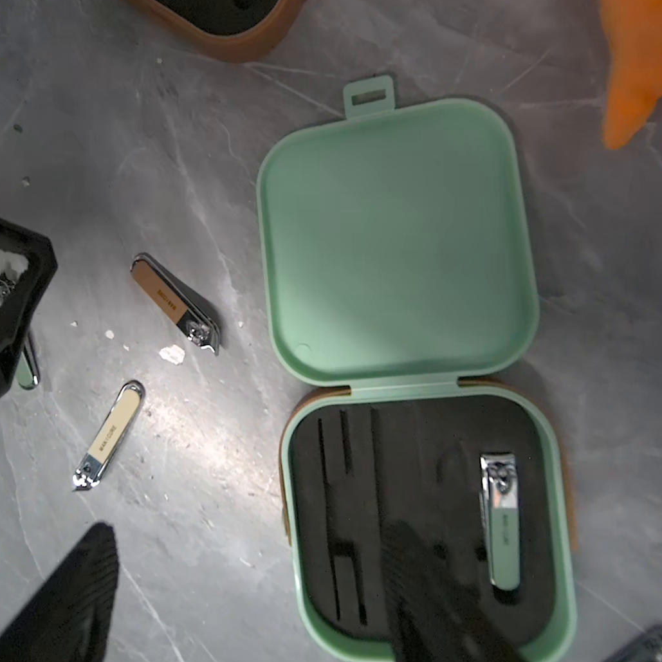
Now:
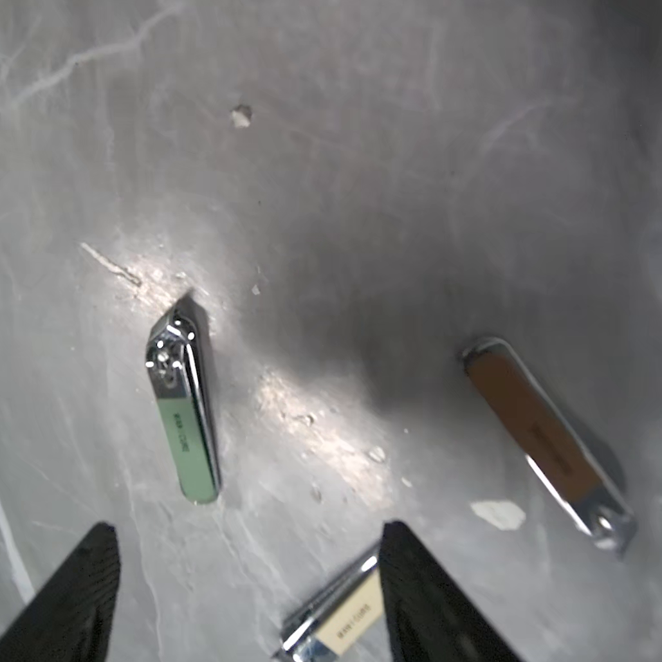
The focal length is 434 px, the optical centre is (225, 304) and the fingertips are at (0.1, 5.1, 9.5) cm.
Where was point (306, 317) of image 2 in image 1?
[66, 267]
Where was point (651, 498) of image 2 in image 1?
[234, 324]
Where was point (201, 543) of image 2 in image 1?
[34, 421]
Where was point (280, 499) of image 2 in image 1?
[69, 377]
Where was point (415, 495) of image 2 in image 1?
[132, 354]
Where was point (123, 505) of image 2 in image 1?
out of view
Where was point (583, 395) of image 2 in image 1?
[187, 275]
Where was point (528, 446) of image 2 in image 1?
[159, 302]
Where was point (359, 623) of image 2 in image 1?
[111, 439]
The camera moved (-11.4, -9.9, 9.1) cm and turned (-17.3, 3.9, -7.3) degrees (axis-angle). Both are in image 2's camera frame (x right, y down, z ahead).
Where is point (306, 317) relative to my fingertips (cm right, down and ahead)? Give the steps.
In image 1: (66, 267)
Lens distortion: small
Corrected for the turn = (66, 267) rotated by (17.3, -3.9, 7.3) degrees = (32, 99)
Shift in x = 32 - 306 = -274 px
Pixels from centre = 32 - 225 = -193 px
Depth = (focal length · move right - pixels from centre · move ahead) / shift = (434 · (-11.4) - (-193) · 9.1) / (-274) = (-4947.6 - (-1756.3)) / (-274) = -3191.3 / (-274) = 11.6 cm
Right of the camera = (x - centre x) · depth / focal length = (306 - 225) · 11.6 / 434 = 2.2 cm
Down from the camera = (y - centre y) · depth / focal length = (317 - 304) · 11.6 / 434 = 0.3 cm
Offset = (right, down, depth) - fingertips = (2.2, 0.3, 11.6) - (0.1, 5.1, 9.5) = (2.1, -4.8, 2.1) cm
If I closed now, would that point be between the fingertips? no
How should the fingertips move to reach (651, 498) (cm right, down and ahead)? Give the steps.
In image 1: (234, 324)
Lens distortion: small
Corrected for the turn = (234, 324) rotated by (17.3, -3.9, 7.3) degrees = (210, 190)
Shift in x = 210 - 651 = -441 px
Pixels from centre = 210 - 225 = -15 px
Depth = (focal length · move right - pixels from centre · move ahead) / shift = (434 · (-11.4) - (-15) · 9.1) / (-441) = (-4947.6 - (-136.5)) / (-441) = -4811.1 / (-441) = 10.9 cm
Right of the camera ≈ 10.7 cm
Down from the camera ≈ 4.6 cm
Offset = (right, down, depth) - fingertips = (10.7, 4.6, 10.9) - (0.1, 5.1, 9.5) = (10.6, -0.5, 1.4) cm
If I closed now, would that point be between the fingertips? no
